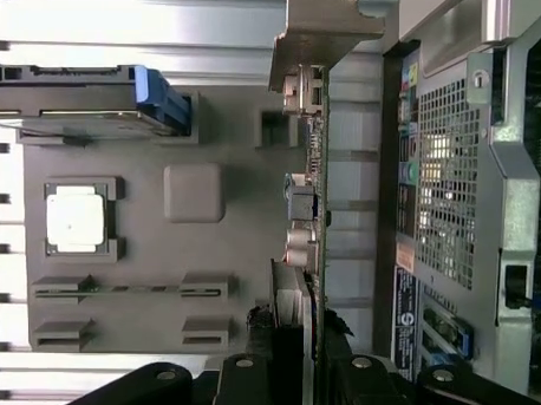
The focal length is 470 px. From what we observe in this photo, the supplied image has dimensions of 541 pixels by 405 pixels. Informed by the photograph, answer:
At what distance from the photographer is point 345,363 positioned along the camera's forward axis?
11.0 cm

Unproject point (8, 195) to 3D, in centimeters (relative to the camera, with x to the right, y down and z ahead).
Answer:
(-21.0, -0.6, 37.1)

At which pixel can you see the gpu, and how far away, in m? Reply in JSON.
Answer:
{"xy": [321, 14], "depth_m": 0.108}

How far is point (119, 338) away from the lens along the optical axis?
14.62 inches

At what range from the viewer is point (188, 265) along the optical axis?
371 millimetres

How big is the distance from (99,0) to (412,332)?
14.14 inches

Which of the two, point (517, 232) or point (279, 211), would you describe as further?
point (279, 211)

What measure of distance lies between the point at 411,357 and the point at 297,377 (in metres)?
0.265

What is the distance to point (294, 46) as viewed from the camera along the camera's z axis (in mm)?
121

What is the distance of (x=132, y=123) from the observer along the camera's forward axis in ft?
0.818

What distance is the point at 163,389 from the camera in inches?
3.76

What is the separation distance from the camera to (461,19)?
0.855 feet

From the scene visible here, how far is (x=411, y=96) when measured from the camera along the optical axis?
1.082 feet

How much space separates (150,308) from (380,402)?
1.000 ft

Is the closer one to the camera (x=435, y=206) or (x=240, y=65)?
(x=435, y=206)

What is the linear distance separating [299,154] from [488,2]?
182mm

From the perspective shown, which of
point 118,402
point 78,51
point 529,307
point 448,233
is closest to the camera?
point 118,402

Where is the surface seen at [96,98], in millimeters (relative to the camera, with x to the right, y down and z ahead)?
(-80, -48, 211)
